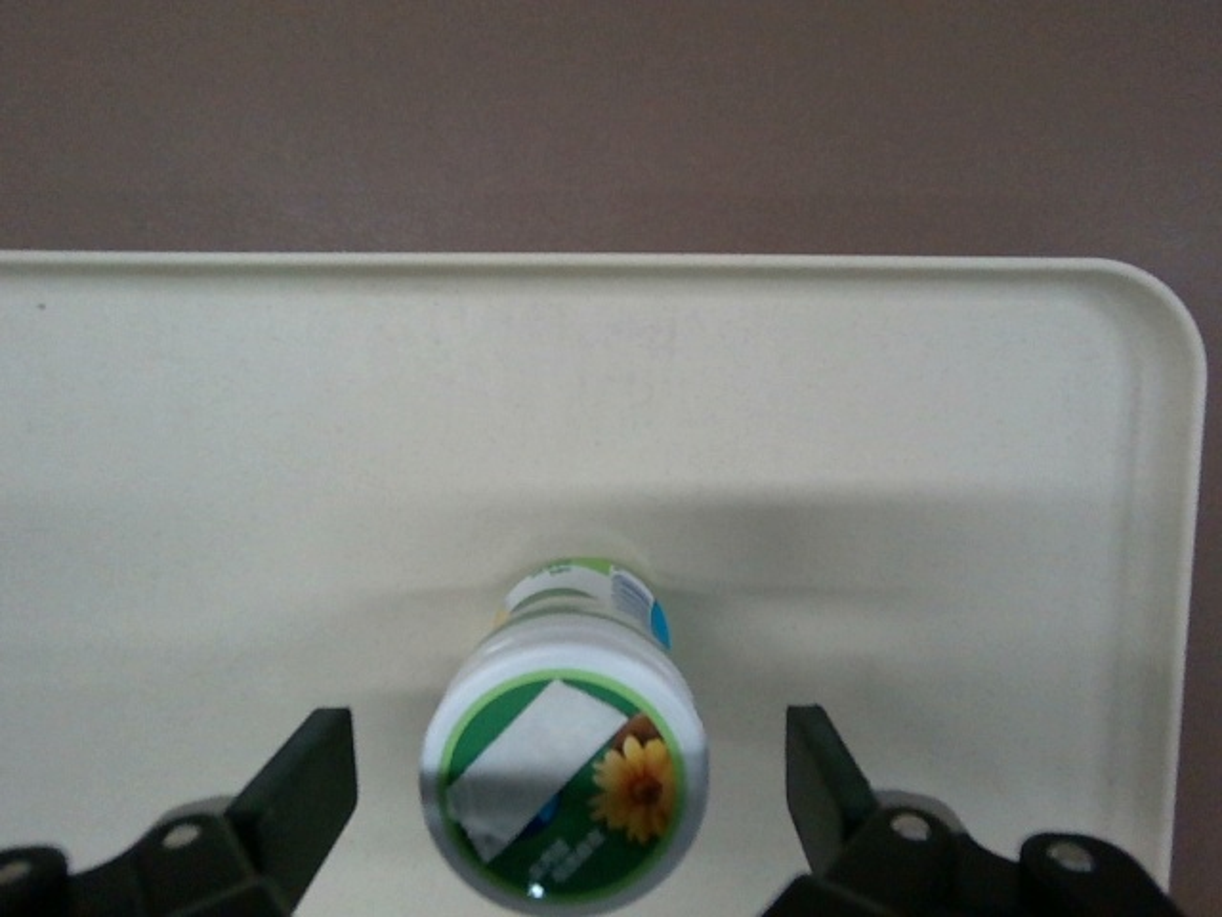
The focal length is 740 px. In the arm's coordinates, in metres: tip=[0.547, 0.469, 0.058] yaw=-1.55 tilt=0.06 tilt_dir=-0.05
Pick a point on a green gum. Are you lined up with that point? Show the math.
Green gum: at (566, 780)
Where the gripper would land: (573, 712)
Gap right in the picture ≈ 0.000 m
Gap up in the picture ≈ -0.002 m
Picture right, in the arm's axes = (cos(yaw), sin(yaw)) = (cos(-1.55), sin(-1.55)) = (0.021, -1.000)
Picture up, in the arm's axes = (-sin(yaw), cos(yaw)) = (1.000, 0.021)
Move = gap right · picture right + gap up · picture up = 0.000 · (0.021, -1.000) + (-0.002) · (1.000, 0.021) = (-0.002, 0.000) m
Target = tip + move = (0.547, 0.469) + (-0.002, 0.000) = (0.545, 0.469) m
Distance to move = √((-0.002)² + 0.000²) = 0.002 m
Lined up (within 0.02 m)? 0.002 < 0.02, so yes
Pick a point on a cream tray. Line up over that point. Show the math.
Cream tray: at (573, 423)
Where the gripper would land: (573, 712)
Gap right in the picture ≈ -0.003 m
Gap up in the picture ≈ 0.060 m
Picture right, in the arm's axes = (cos(yaw), sin(yaw)) = (cos(-1.55), sin(-1.55)) = (0.021, -1.000)
Picture up, in the arm's axes = (-sin(yaw), cos(yaw)) = (1.000, 0.021)
Move = gap right · picture right + gap up · picture up = -0.003 · (0.021, -1.000) + 0.060 · (1.000, 0.021) = (0.060, 0.004) m
Target = tip + move = (0.547, 0.469) + (0.060, 0.004) = (0.607, 0.473) m
Distance to move = √(0.060² + 0.004²) = 0.060 m
Lined up before moving (within 0.02 m)? 0.060 ≥ 0.02, so no
